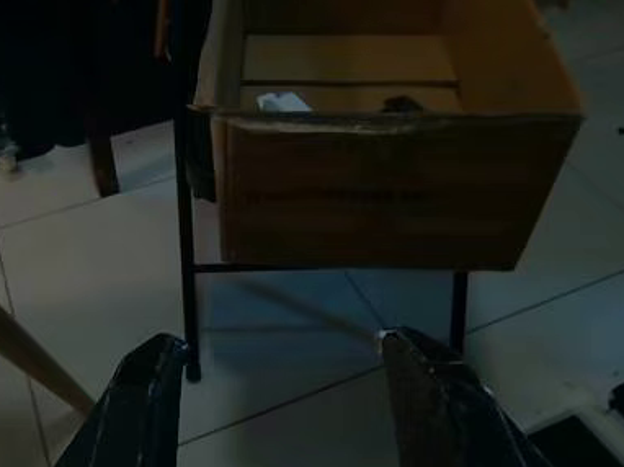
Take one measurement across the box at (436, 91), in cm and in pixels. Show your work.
Real span ≈ 31.2 cm
Opposite edges: (196, 91), (575, 91)
Span in the image = 575 - 196 = 379 px
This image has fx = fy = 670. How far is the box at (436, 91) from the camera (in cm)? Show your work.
Depth = focal length · real span / span in the image = 670 · 31.2 / 379 = 55.2 cm
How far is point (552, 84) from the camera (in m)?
0.58
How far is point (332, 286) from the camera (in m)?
1.10
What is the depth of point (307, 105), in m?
0.82
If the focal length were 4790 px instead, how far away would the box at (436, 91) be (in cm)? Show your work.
Depth = focal length · real span / span in the image = 4790 · 31.2 / 379 = 394.3 cm
